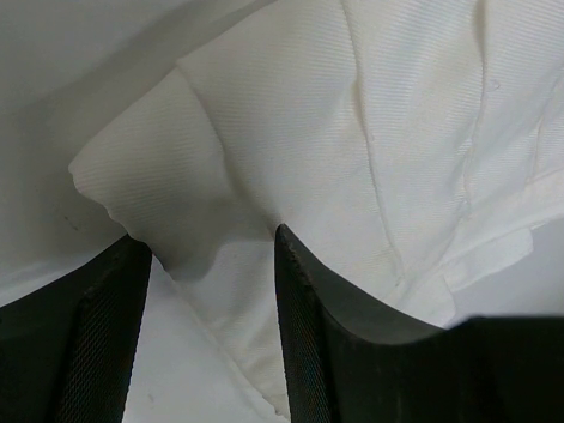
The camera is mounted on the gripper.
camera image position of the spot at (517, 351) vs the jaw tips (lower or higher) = Lower.
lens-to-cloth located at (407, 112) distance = 5.9 inches.
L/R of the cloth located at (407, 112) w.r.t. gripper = Right.
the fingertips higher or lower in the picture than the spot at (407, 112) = Lower.
